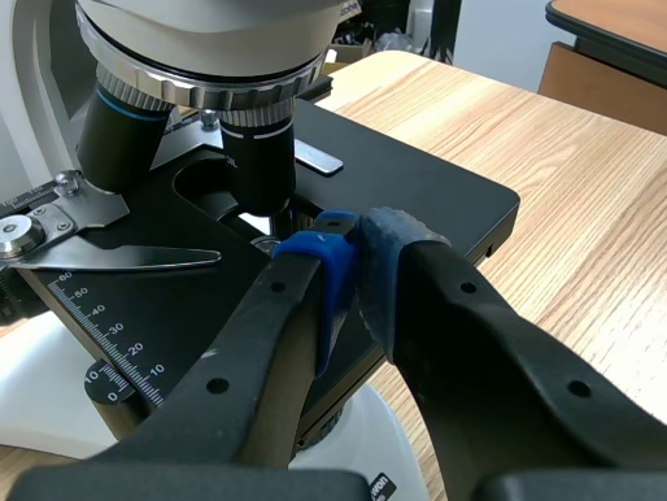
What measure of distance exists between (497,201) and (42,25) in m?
0.166

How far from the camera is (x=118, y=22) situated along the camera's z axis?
0.363 ft

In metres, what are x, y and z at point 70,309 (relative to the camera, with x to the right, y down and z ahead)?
(-0.076, 0.017, 0.144)

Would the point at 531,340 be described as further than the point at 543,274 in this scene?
No

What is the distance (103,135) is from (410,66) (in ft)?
2.056

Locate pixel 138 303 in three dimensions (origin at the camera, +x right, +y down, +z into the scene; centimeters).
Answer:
(-5.6, 1.5, 14.6)

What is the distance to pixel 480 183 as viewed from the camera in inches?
7.45

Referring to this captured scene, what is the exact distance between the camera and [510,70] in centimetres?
176.6

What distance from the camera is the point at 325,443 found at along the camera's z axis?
23.4cm

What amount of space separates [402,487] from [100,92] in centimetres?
20.6

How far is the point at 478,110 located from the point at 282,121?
1.710 feet

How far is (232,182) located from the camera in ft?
0.532

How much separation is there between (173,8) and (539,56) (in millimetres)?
1889

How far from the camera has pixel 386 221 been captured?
121 millimetres

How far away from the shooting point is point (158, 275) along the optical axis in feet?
0.504

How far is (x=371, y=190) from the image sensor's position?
0.187 metres

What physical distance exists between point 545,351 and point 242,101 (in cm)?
8.9

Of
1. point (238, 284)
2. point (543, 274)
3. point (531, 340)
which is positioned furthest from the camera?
point (543, 274)

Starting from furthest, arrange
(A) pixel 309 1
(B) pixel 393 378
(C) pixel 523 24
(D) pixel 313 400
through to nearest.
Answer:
(C) pixel 523 24 > (B) pixel 393 378 > (D) pixel 313 400 > (A) pixel 309 1

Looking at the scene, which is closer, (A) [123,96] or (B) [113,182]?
(A) [123,96]

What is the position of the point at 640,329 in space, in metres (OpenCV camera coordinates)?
(0.220, 0.056, 0.373)

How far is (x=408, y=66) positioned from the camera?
0.708m

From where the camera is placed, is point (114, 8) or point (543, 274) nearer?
point (114, 8)
